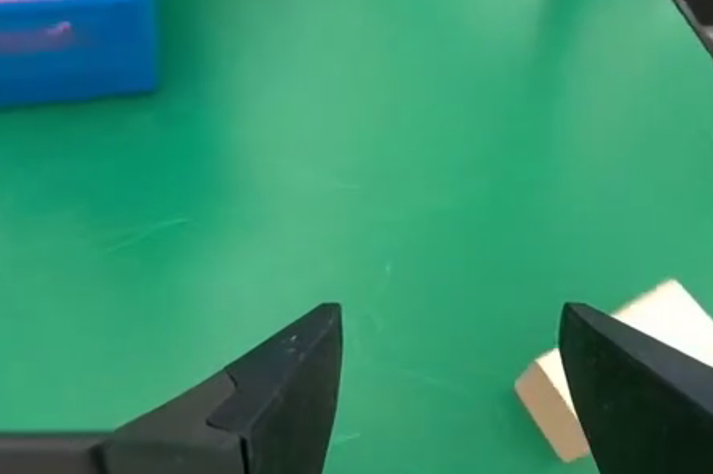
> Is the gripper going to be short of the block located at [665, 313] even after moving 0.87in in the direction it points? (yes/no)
yes
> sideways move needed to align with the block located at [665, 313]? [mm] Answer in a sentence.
Lining my fingers up with the block located at [665, 313] takes a sideways move of 75mm to the right.
